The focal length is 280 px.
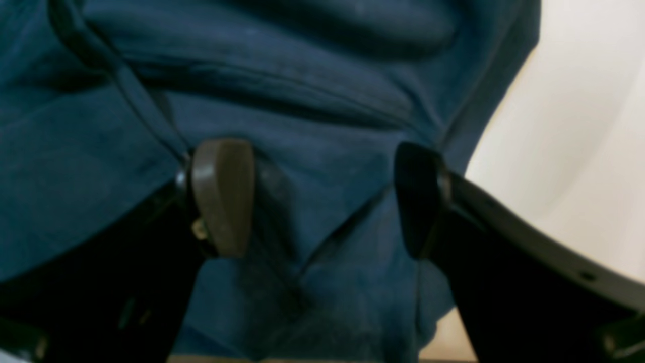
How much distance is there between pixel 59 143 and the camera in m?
0.099

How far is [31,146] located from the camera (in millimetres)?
97

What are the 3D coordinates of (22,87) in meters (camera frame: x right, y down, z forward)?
(-0.102, -0.032, 0.092)

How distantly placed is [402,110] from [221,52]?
71mm

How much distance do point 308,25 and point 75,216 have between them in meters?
0.112

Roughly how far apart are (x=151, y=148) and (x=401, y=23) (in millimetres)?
104

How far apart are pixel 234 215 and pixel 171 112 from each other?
0.050 metres

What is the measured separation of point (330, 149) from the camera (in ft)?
0.365

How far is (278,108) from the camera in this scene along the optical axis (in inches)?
4.18

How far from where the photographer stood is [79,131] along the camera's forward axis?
99 mm

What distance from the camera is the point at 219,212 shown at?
0.247 ft

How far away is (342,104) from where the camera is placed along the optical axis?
10.5 centimetres

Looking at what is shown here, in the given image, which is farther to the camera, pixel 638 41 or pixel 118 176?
pixel 638 41

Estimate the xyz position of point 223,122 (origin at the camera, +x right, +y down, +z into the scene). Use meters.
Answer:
(-0.038, -0.023, 0.105)

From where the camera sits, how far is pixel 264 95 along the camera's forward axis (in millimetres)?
103

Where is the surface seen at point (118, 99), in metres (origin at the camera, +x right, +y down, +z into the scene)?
(-0.072, -0.029, 0.097)

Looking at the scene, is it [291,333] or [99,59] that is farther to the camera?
[291,333]

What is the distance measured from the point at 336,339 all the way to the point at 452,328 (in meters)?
0.080

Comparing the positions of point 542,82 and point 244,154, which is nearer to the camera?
point 244,154

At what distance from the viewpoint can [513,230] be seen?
6.2cm

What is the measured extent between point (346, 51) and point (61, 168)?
0.114 m
